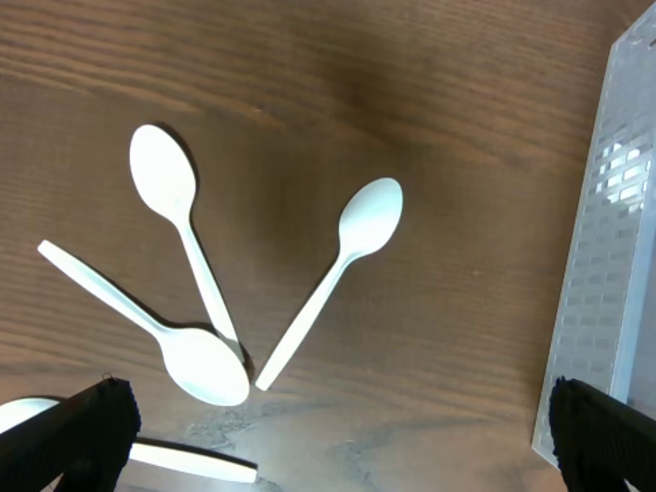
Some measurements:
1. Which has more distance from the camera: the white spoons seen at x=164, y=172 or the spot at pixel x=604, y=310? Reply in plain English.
The farther one is the white spoons seen at x=164, y=172.
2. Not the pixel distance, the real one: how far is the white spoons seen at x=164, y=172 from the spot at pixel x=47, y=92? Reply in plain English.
Roughly 104 millimetres in a straight line.
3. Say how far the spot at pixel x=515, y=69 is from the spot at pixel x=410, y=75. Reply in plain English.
About 84 millimetres.
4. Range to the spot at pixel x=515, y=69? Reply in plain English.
I'd estimate 337 millimetres.
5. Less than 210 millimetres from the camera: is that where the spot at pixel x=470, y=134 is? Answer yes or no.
no
